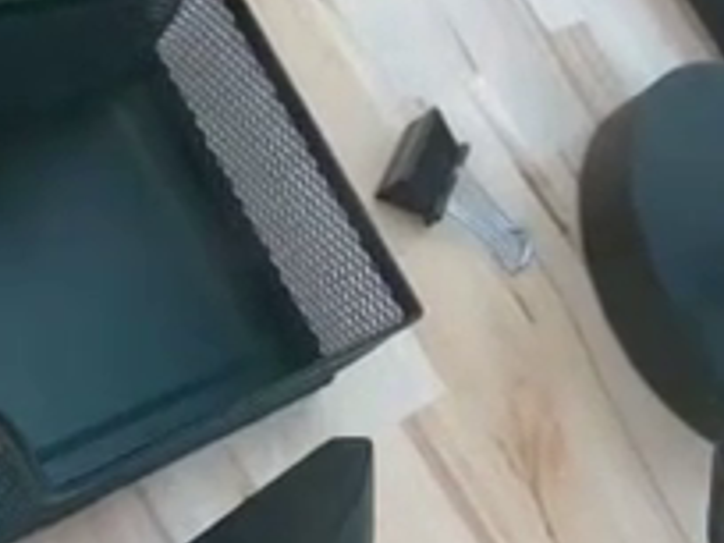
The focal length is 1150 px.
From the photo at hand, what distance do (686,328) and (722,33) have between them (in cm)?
17.4

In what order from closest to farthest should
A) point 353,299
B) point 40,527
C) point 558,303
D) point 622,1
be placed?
1. point 40,527
2. point 353,299
3. point 558,303
4. point 622,1

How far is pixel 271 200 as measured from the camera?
31.3cm

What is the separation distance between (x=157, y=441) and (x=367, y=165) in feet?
0.41

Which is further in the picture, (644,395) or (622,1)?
(622,1)

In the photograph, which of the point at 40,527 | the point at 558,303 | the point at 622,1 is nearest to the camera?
the point at 40,527

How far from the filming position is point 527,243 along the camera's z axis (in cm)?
37.8

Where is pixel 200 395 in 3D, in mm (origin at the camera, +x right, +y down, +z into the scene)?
(-40, 31, 295)

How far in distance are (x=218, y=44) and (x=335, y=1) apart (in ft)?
0.27

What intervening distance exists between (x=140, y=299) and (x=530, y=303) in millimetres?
130

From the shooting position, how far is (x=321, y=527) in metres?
0.09

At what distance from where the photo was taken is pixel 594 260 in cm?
38.5

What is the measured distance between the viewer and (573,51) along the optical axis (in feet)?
1.41

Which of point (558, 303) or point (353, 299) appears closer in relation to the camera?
point (353, 299)

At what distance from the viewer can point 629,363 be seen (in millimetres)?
379

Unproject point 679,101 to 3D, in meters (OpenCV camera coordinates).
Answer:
(0.114, -0.061, 0.408)

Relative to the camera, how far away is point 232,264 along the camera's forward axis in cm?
31.6

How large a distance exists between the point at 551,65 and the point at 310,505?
1.156ft

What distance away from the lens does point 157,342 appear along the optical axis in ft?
0.97

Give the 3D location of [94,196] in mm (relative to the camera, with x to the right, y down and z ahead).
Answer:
(-69, -19, 303)

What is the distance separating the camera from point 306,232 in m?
0.30

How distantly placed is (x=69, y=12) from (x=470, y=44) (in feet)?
0.56

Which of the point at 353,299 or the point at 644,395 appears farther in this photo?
the point at 644,395
